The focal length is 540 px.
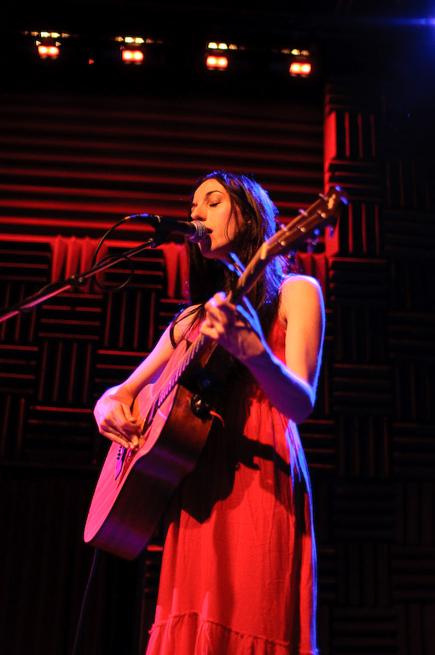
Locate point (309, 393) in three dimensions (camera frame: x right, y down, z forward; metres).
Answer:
(0.25, 0.18, 1.47)

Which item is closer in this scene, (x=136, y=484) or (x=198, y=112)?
(x=136, y=484)

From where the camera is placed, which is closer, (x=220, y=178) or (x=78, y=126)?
(x=220, y=178)

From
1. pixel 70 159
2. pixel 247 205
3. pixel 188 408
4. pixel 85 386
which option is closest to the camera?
pixel 188 408

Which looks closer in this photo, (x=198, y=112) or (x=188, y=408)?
(x=188, y=408)

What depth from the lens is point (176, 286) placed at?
378cm

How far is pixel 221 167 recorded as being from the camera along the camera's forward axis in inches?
167

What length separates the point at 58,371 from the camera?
3609 millimetres

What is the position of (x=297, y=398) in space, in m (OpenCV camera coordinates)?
(0.21, 0.19, 1.45)

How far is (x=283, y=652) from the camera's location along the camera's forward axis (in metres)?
1.39

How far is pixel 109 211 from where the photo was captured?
411cm

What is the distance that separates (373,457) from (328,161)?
216cm

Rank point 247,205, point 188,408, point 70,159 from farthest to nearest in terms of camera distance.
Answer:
point 70,159, point 247,205, point 188,408

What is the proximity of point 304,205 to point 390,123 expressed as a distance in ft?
3.04

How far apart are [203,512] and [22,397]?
2.34m

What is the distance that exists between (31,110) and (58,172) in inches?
23.0

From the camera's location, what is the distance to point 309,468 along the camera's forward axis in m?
3.48

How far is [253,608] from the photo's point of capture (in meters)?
1.42

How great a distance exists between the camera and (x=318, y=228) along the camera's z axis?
4.52ft

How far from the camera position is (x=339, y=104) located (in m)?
4.13

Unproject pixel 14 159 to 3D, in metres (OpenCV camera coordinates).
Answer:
(-1.57, -1.30, 4.21)

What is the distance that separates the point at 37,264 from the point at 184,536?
2.65m

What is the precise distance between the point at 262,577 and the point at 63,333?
258 cm
